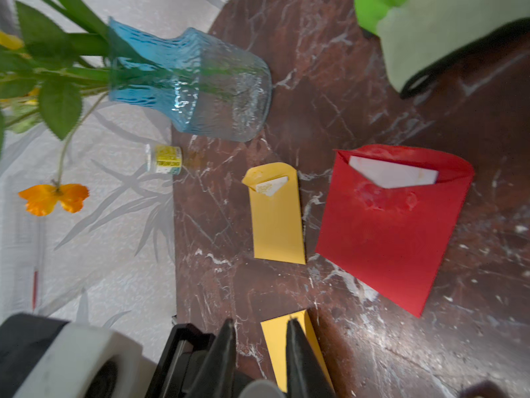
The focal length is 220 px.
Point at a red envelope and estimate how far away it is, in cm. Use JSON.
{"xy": [387, 230], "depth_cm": 19.6}
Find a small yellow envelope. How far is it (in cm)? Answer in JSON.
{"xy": [274, 326], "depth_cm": 32.5}
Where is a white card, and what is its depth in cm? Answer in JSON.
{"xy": [387, 174], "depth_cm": 19.5}
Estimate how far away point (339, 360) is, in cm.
24.1
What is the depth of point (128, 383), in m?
0.097
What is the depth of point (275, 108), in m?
0.322
